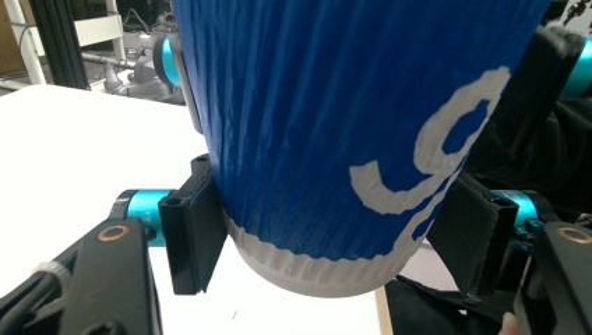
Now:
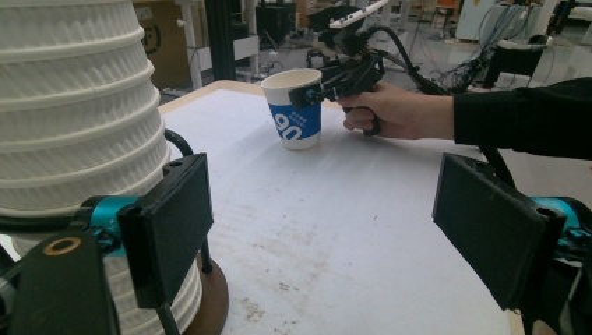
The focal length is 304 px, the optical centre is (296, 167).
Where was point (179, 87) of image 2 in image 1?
[11, 75]
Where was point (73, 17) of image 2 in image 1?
out of view
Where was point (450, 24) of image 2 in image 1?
hidden
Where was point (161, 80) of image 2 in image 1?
out of view
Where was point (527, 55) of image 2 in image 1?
hidden
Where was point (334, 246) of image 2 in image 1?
out of view
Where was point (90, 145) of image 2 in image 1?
out of view
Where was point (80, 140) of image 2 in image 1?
out of view
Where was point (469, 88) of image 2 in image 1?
hidden
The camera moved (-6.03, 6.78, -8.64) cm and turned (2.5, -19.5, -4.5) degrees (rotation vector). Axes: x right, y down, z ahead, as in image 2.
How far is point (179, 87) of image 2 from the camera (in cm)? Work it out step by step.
Match in image 1: (11, 75)
Lens distortion: small
With the camera's turn undone = (11, 75) rotated by (-2.5, 19.5, 4.5) degrees = (170, 92)
Parallax in x = 170 − 179 = -9 px, too small to triangulate
Depth ≈ 257.4 cm
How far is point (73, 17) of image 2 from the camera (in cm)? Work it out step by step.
Match in image 1: out of view, so can't triangulate
Depth ≈ 9.7 cm
